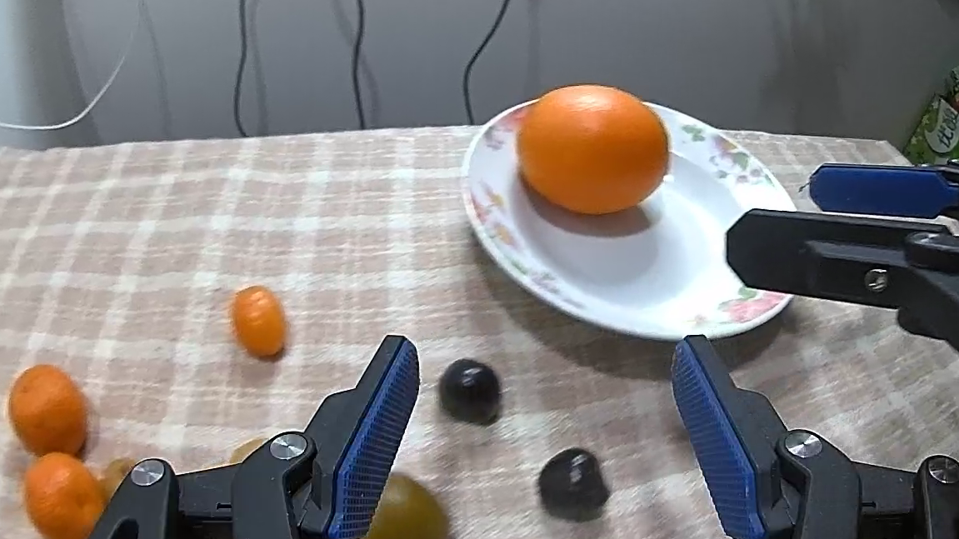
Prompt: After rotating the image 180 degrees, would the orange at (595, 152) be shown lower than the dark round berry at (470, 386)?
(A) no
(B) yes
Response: B

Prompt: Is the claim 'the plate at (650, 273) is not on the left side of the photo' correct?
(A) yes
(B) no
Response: A

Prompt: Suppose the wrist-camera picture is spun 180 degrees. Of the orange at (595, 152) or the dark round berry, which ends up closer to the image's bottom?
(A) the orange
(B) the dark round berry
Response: A

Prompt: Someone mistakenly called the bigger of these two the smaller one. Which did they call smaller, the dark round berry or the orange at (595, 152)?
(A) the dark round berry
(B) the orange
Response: B

